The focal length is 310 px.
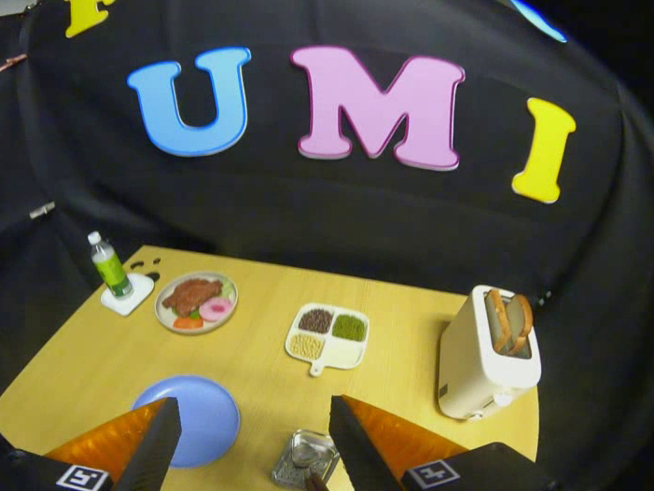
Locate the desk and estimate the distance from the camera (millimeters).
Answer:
(268, 362), 527 millimeters

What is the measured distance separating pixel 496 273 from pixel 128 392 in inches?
36.59

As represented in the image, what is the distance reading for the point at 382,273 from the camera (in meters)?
0.80

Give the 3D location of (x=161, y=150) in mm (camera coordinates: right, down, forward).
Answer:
(-400, -296, 668)

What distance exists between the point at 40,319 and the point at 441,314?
50.40 inches

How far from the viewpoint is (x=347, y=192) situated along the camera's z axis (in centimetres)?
68.4

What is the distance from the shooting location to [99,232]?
853 millimetres

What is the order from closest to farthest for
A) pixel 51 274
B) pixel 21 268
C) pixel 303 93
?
pixel 303 93
pixel 21 268
pixel 51 274

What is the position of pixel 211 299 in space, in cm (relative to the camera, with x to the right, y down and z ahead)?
(-26.7, 14.1, 66.3)

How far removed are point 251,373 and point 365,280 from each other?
1.344 ft

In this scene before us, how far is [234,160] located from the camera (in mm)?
668

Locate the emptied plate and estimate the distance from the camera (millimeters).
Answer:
(201, 417), 394 millimeters

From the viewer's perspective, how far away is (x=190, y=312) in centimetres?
61.3

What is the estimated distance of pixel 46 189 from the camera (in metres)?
0.71

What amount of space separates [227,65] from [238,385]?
2.434ft

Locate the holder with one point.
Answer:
[303,458]

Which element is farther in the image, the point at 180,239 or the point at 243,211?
the point at 180,239

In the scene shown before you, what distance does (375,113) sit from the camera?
564mm

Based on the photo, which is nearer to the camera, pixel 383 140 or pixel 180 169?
pixel 383 140

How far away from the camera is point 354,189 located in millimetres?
677
